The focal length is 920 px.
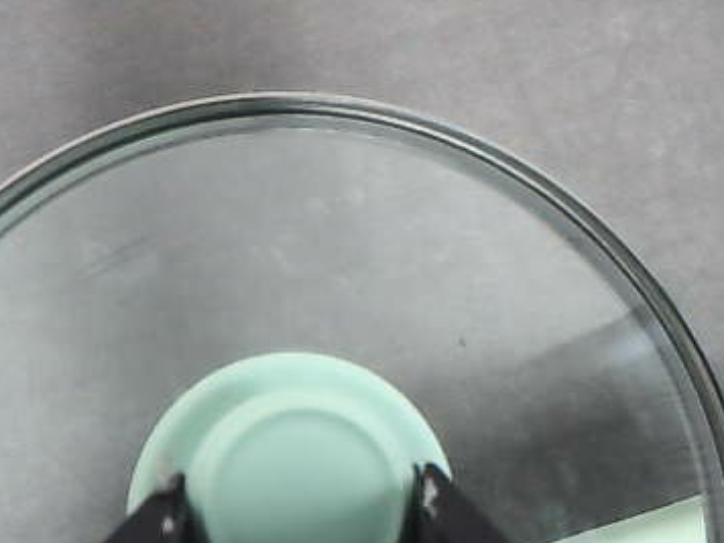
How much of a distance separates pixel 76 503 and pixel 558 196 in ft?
0.86

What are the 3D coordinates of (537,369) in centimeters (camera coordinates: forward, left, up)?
(39.5, -7.4, -4.1)

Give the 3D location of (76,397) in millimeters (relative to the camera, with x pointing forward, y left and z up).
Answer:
(374, 118, -52)

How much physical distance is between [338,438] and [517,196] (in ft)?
0.25

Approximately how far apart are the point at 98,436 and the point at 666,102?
0.30 meters

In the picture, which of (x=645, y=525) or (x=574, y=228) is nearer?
(x=574, y=228)

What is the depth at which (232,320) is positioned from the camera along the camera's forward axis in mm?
388

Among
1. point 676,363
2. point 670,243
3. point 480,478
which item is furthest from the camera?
point 670,243

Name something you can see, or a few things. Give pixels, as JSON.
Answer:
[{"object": "glass lid", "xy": [275, 399]}]

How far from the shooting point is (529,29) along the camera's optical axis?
1.467 ft

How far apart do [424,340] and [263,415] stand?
28.2 centimetres

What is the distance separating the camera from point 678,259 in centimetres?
41.6

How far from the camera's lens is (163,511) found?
105mm

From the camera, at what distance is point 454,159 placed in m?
0.18

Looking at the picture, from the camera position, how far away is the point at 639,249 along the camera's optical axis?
0.42 meters

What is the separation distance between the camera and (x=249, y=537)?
0.357 feet

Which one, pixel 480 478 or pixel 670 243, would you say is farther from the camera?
pixel 670 243

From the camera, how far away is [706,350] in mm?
405
